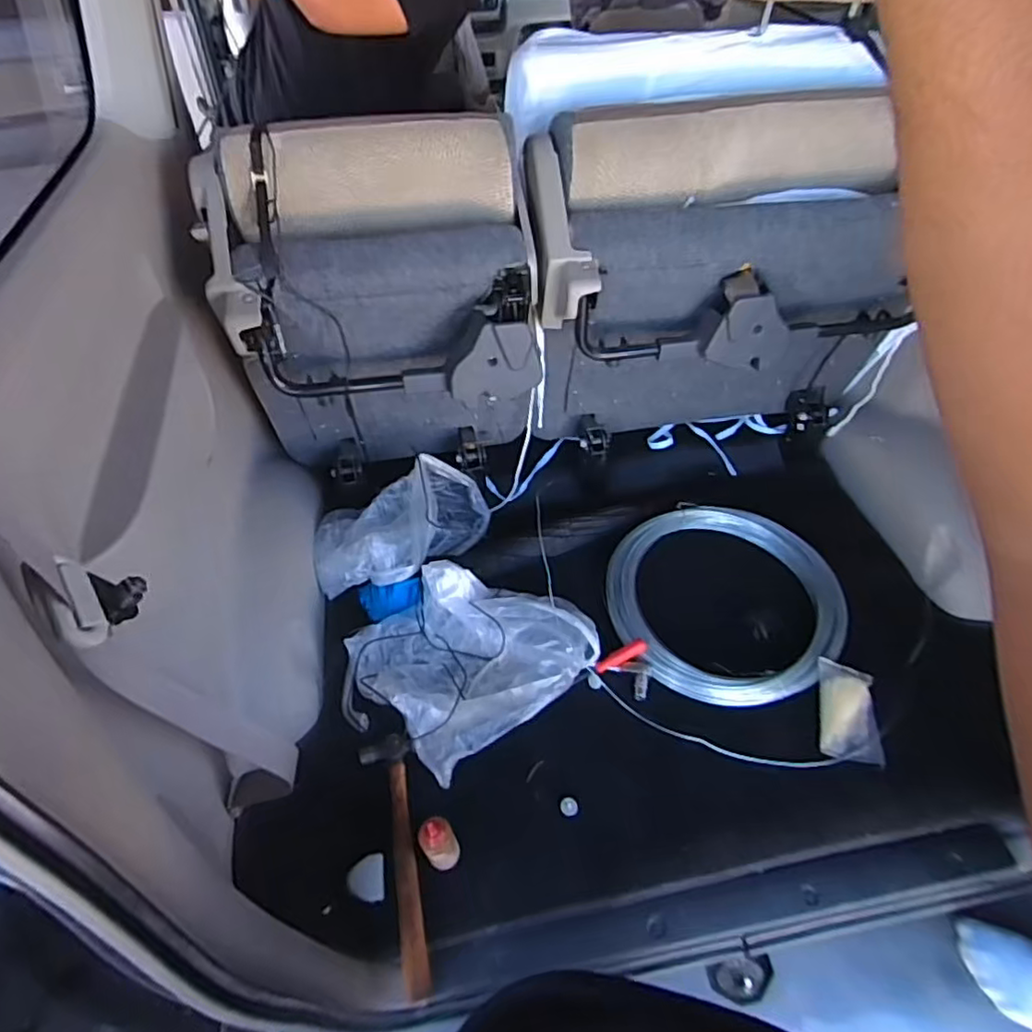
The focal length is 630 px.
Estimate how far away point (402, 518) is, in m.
1.11
